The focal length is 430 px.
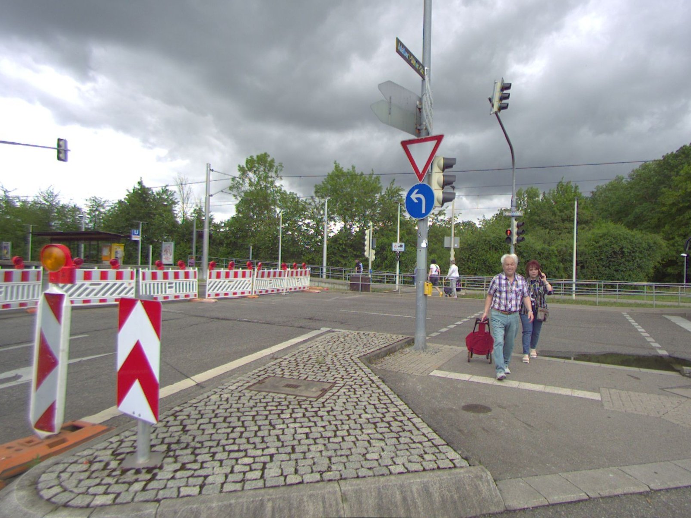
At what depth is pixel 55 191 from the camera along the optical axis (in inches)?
2545

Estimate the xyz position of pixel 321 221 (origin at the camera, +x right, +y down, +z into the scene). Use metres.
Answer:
(-2.23, -3.46, 41.24)

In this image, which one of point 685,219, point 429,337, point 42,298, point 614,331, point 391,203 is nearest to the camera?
point 42,298

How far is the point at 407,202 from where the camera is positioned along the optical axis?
723cm

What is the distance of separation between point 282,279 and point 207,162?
41.4 ft

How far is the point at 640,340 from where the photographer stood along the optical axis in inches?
323

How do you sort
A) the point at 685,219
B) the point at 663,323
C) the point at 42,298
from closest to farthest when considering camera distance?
1. the point at 42,298
2. the point at 663,323
3. the point at 685,219

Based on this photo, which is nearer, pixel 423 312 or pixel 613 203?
pixel 423 312

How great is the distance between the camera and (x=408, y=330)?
9150mm

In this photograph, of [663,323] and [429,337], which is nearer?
[429,337]

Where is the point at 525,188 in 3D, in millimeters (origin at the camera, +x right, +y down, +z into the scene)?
(24446, -9141, 56505)

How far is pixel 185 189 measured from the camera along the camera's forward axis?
53.1 m

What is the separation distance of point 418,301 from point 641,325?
7047 millimetres

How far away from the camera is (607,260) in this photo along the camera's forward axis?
107ft

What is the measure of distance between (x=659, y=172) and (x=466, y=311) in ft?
195

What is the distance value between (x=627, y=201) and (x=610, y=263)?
41793mm

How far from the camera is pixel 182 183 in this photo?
5300 cm

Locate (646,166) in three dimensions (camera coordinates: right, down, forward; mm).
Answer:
(42765, -12609, 58202)

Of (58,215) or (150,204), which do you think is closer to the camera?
(150,204)

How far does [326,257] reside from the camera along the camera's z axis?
4049cm

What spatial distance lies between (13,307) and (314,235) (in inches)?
1195

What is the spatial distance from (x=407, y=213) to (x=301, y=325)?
3707 millimetres

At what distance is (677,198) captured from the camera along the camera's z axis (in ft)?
154
